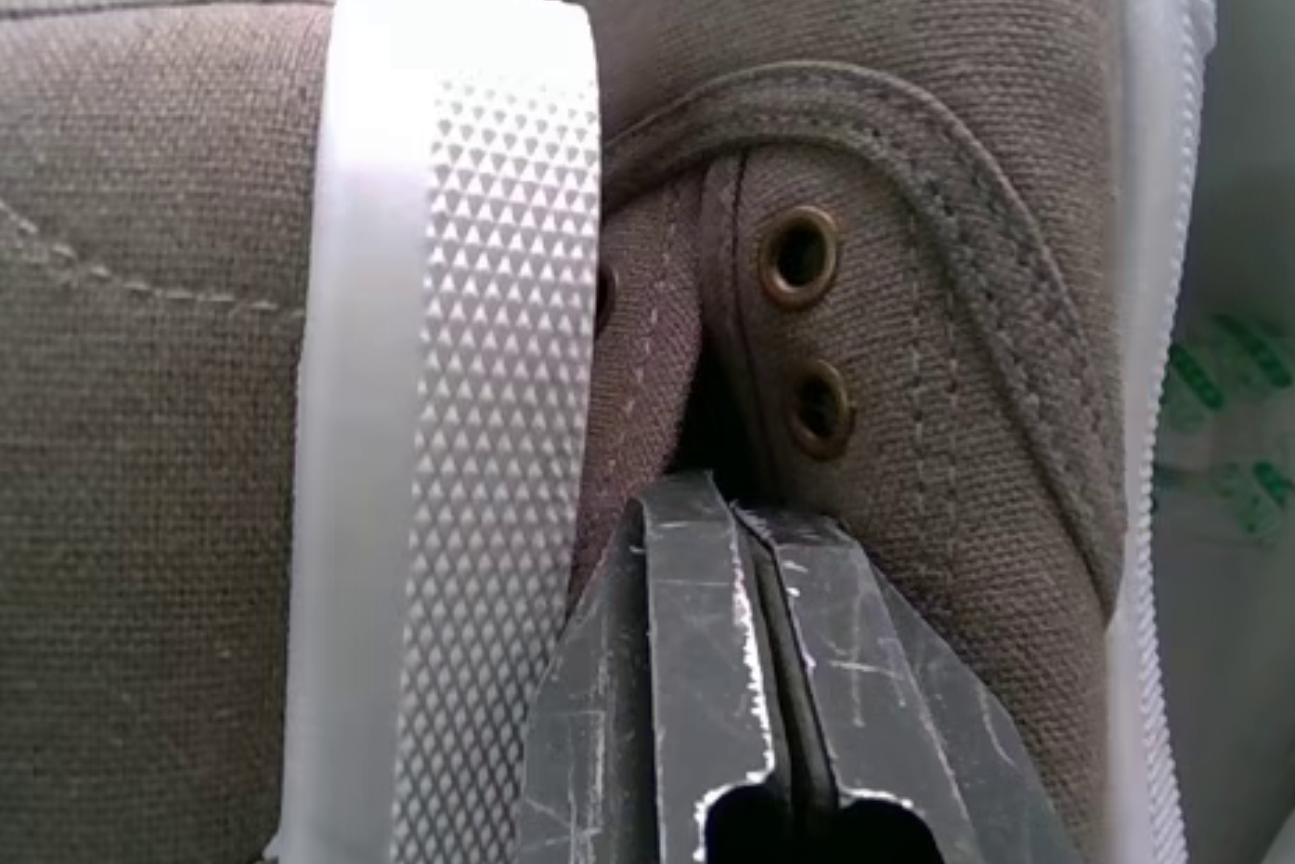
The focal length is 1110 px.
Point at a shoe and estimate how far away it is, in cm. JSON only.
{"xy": [900, 37], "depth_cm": 10.0}
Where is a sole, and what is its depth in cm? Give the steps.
Pixel: (449, 305)
Opposite edges: (294, 550), (566, 568)
Size in pixels = √((566 − 294)² + (568 − 550)²) = 273 px
Actual size ≈ 2.1 cm
Distance = focal length × actual size / size in pixels = 1110 × 2.1 / 273 = 8.5 cm
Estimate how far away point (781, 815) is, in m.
0.06
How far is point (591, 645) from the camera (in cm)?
7.6
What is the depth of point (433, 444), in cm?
8.2
